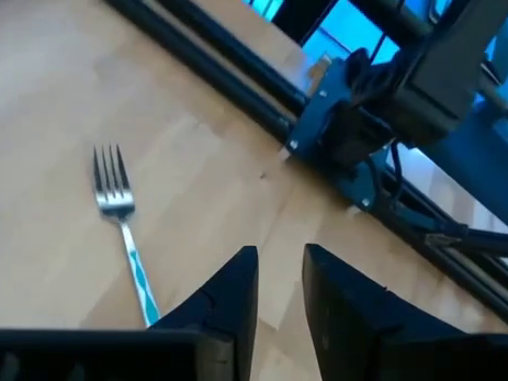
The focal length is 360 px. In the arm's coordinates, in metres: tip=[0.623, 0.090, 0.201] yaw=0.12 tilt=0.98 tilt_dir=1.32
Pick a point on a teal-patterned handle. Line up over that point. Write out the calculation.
Teal-patterned handle: pixel (149, 309)
Spot straight below the gripper: (133, 347)
Error right in the image: about 0.007 m
Error up in the image: about 0.027 m
Image right, in the arm's axes = (cos(yaw), sin(yaw)) = (cos(0.12), sin(0.12)) = (0.993, 0.120)
Image up, in the arm's axes = (-sin(yaw), cos(yaw)) = (-0.120, 0.993)
Move = error right * image right + error up * image up = 0.007 * (0.993, 0.120) + 0.027 * (-0.120, 0.993) = (0.004, 0.028) m
Target = tip + move = (0.623, 0.090) + (0.004, 0.028) = (0.627, 0.118) m
Distance to move = sqrt(0.004^2 + 0.028^2) = 0.028 m
Already lined up (within 0.02 m)? 0.028 >= 0.02, so no
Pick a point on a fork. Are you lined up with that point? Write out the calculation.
Fork: pixel (113, 192)
Spot straight below the gripper: (133, 347)
Error right in the image: about -0.036 m
Error up in the image: about 0.117 m
Image right, in the arm's axes = (cos(yaw), sin(yaw)) = (cos(0.12), sin(0.12)) = (0.993, 0.120)
Image up, in the arm's axes = (-sin(yaw), cos(yaw)) = (-0.120, 0.993)
Move = error right * image right + error up * image up = -0.036 * (0.993, 0.120) + 0.117 * (-0.120, 0.993) = (-0.050, 0.112) m
Target = tip + move = (0.623, 0.090) + (-0.050, 0.112) = (0.573, 0.202) m
Distance to move = sqrt((-0.050)^2 + 0.112^2) = 0.123 m
Lined up (within 0.02 m)? 0.123 >= 0.02, so no
